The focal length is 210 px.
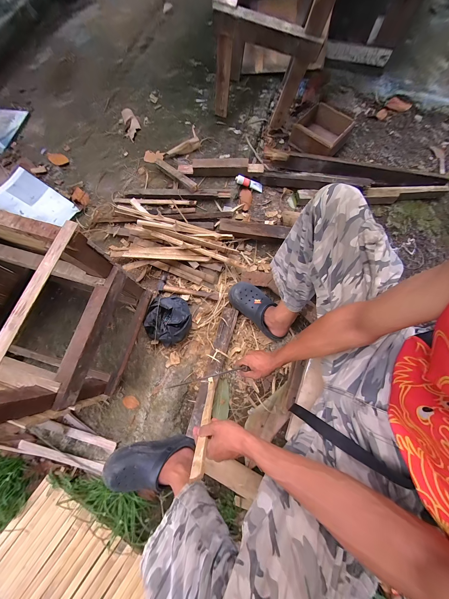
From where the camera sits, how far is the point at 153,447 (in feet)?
2.08

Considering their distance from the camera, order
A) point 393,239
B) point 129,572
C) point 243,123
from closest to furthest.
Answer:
point 129,572 → point 393,239 → point 243,123

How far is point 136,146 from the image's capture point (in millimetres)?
1016

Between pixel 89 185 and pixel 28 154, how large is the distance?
391mm

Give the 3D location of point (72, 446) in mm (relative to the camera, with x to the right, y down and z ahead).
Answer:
(-504, 488, 680)

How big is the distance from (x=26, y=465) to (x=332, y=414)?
37.42 inches

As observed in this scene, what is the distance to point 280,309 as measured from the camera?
2.323 ft

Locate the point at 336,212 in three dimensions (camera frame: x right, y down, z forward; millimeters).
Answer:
(231, -179, 425)

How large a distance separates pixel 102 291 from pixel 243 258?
560mm

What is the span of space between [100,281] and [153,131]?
3.118ft

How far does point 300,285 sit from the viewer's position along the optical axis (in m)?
0.58

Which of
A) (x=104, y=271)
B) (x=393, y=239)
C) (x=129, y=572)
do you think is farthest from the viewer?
(x=393, y=239)

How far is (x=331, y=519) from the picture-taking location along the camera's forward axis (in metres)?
0.28

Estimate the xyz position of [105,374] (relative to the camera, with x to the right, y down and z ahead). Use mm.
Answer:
(-388, 245, 671)

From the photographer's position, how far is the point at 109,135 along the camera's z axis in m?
1.03

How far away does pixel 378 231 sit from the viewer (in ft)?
1.33

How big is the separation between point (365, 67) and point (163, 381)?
2.11 metres

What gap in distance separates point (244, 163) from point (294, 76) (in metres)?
0.36

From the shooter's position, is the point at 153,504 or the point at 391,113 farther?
the point at 391,113

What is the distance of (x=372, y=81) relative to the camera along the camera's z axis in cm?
127.2

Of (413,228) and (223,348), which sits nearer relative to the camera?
(223,348)

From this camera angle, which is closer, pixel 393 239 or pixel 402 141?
pixel 393 239

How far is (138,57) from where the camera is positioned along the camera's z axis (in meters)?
1.14
